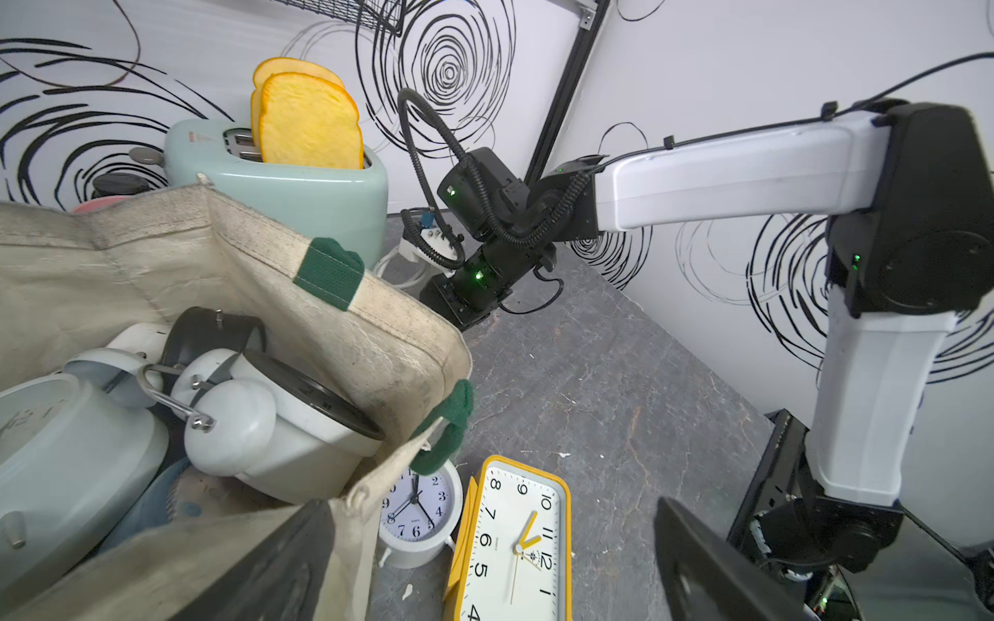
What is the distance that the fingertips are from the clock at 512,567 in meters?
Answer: 0.26 meters
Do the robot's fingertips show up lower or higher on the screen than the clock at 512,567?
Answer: higher
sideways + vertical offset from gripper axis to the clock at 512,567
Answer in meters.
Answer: 0.02 meters to the right, 0.24 meters down
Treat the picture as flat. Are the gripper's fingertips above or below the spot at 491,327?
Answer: below
